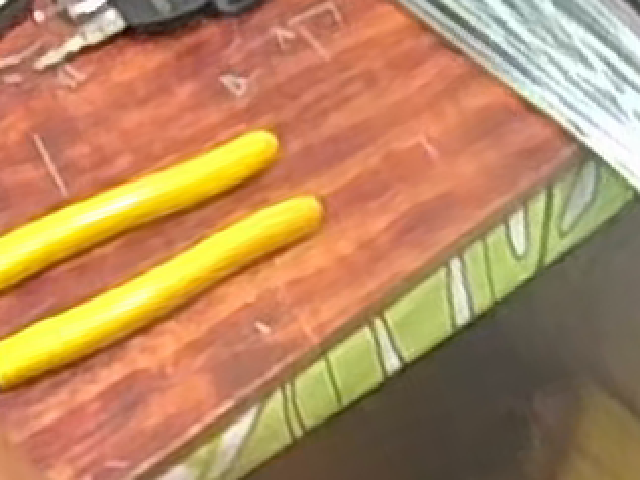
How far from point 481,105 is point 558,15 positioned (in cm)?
4.3

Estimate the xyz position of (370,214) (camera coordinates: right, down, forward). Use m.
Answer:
(0.015, -0.008, 0.443)

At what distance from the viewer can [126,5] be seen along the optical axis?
46.2cm

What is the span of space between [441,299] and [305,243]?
5.3 centimetres

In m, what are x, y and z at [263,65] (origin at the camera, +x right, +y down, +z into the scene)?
(-0.018, -0.056, 0.469)

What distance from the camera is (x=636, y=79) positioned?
47.6 cm

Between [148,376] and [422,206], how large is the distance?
0.100 m

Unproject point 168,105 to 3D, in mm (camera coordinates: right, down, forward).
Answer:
(-48, -42, 457)

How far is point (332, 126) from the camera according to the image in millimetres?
460

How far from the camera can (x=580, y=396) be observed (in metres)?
1.172

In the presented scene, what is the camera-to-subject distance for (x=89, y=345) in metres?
0.408

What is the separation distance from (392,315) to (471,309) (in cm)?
3.2

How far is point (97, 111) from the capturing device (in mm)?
453

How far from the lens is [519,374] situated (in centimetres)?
118.8

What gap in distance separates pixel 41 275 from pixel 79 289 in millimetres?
12

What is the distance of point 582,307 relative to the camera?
1164mm

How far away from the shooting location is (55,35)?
46.5 cm
